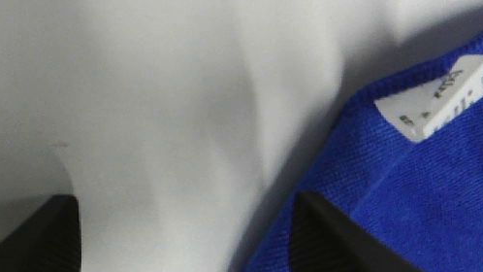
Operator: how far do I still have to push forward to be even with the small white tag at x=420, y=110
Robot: about 2 centimetres
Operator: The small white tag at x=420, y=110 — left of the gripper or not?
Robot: no
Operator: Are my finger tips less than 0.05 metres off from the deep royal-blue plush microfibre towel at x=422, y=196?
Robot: no
